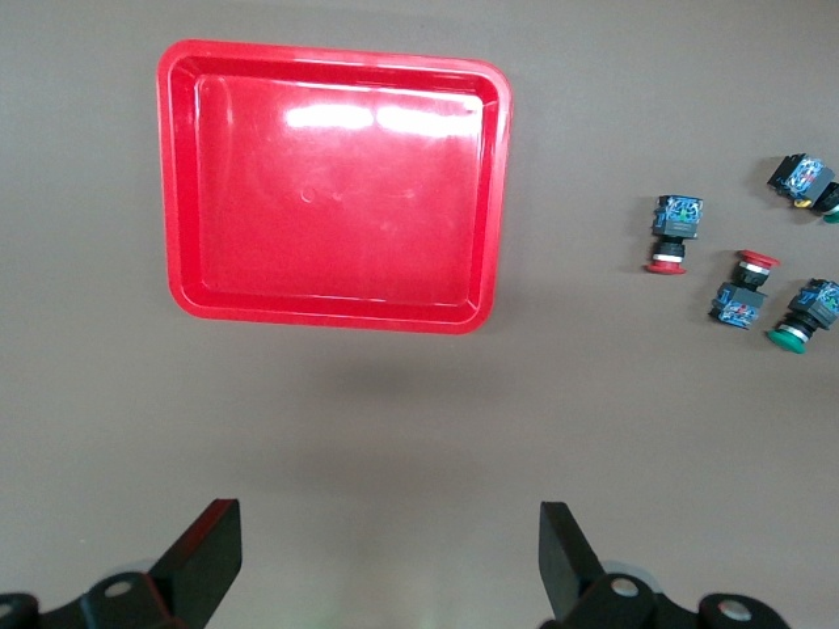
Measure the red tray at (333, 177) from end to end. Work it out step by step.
Actual size ≈ 32.8 cm
Edge pixels: (163, 176), (501, 200)
Size in the image = √((501 - 163)² + (200 - 176)²) = 339 px
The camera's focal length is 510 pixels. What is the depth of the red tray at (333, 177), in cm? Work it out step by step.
Depth = focal length × actual size / size in the image = 510 × 32.8 / 339 = 49.3 cm
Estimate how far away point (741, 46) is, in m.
0.490
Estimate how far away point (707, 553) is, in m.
0.634
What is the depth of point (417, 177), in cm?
51.6
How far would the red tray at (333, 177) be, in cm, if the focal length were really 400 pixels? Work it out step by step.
Depth = focal length × actual size / size in the image = 400 × 32.8 / 339 = 38.7 cm
